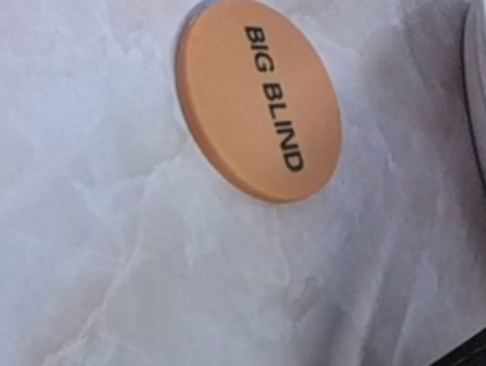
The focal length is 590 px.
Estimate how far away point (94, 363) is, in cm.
9.2
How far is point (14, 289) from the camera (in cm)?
8.4
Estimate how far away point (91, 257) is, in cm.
9.4
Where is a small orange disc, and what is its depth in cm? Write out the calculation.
Pixel: (257, 93)
Endpoints: (211, 5), (307, 197)
Span in the image = √((307 − 211)² + (197 − 5)²) = 215 px
True span ≈ 4.8 cm
Depth = focal length × true span / span in the image = 590 × 4.8 / 215 = 13.2 cm
